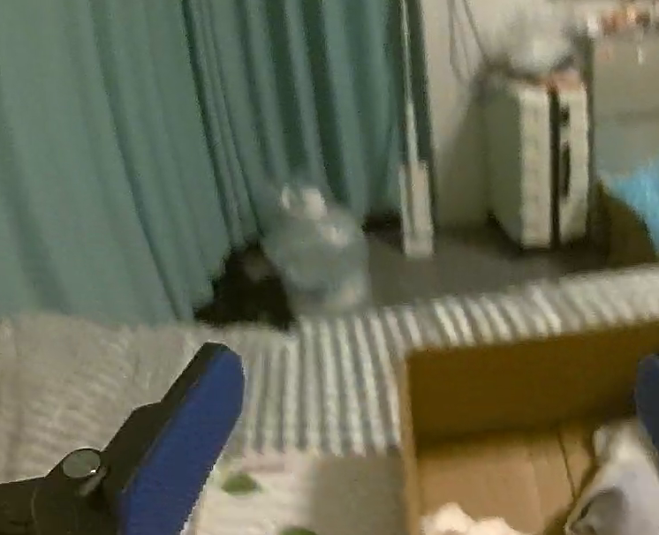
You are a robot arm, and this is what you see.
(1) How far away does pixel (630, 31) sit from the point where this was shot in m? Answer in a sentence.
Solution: I'd estimate 1.59 m.
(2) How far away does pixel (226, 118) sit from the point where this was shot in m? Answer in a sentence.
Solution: I'd estimate 2.10 m.
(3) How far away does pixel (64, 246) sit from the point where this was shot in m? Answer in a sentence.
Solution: I'd estimate 1.10 m.
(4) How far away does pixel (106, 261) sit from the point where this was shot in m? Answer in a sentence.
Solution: I'd estimate 1.29 m.
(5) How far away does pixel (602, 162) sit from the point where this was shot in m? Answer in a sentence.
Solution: I'd estimate 1.71 m.
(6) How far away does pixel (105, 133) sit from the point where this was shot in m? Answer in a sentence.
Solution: I'd estimate 1.31 m.
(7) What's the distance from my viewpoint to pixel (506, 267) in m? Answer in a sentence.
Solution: It's 1.90 m away.
